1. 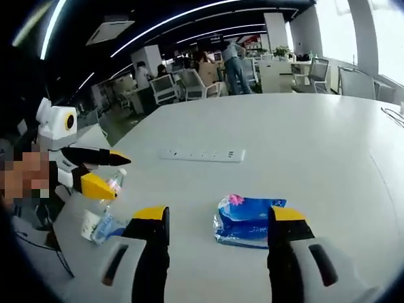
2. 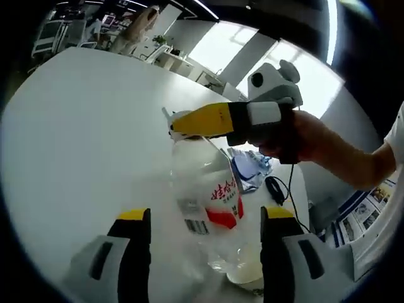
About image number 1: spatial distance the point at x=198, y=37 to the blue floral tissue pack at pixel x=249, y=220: 18.7 ft
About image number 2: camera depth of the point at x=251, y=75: 0.6 ft
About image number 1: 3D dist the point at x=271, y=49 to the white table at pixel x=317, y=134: 17.9 ft
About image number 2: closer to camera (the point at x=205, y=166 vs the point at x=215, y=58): the point at x=205, y=166
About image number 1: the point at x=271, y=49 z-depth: 12.6 ft
